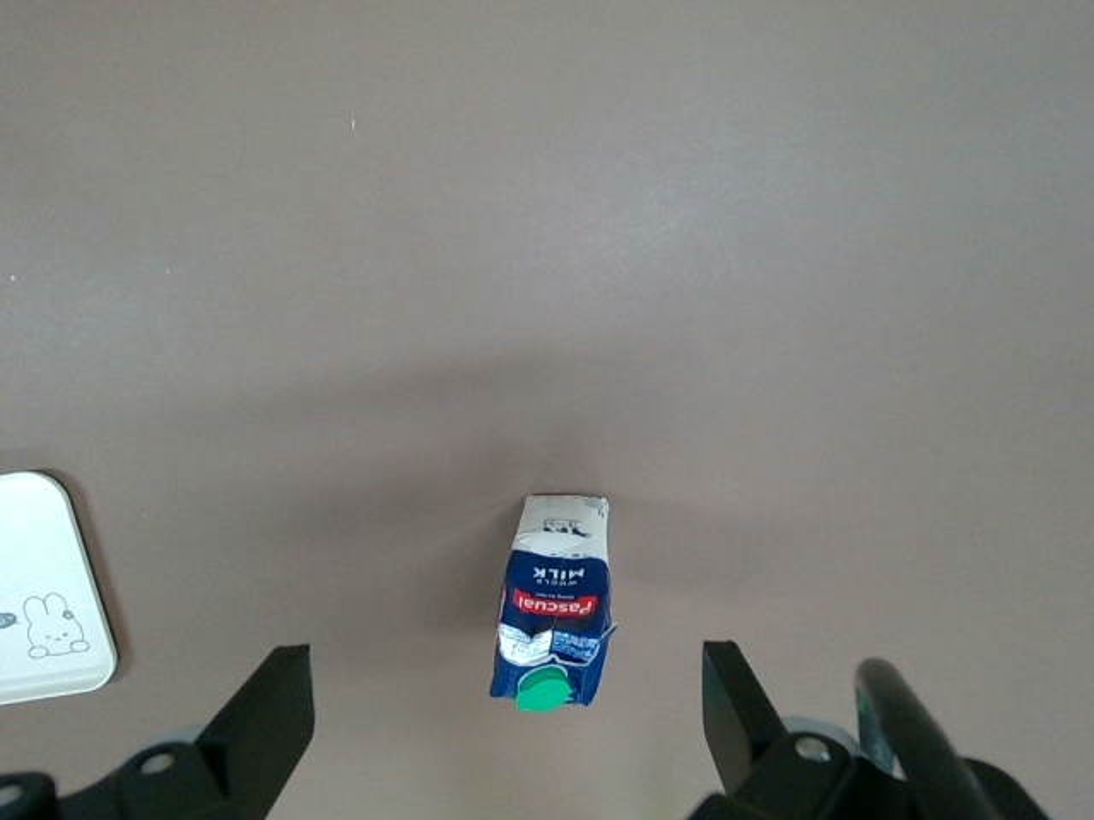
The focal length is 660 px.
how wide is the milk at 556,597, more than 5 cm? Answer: Yep.
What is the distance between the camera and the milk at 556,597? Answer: Around 44.4 cm.
